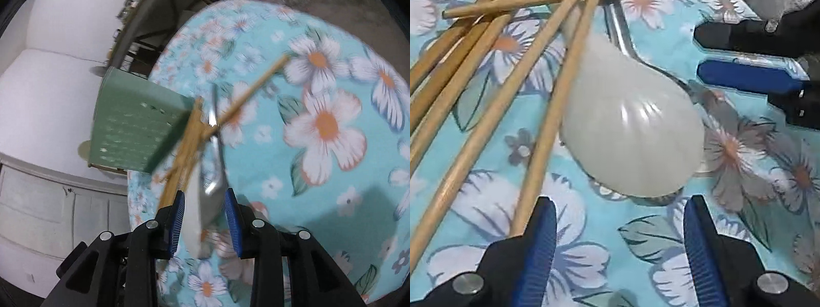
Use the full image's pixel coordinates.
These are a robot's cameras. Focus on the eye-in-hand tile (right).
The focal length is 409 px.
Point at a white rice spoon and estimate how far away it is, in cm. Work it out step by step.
Position in the image: (633, 123)
Opposite edges: (571, 90), (697, 170)
Size in pixels = sqrt((697 - 571)^2 + (170 - 90)^2) = 149 px
True size: about 7.2 cm
Depth = focal length * true size / size in pixels = 409 * 7.2 / 149 = 19.8 cm
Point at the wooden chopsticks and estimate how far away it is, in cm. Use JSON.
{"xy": [433, 97], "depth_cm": 15.8}
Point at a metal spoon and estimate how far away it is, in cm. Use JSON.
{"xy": [622, 24], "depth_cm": 25.6}
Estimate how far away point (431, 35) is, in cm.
17.7
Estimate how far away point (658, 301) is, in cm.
14.8
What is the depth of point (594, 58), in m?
0.209
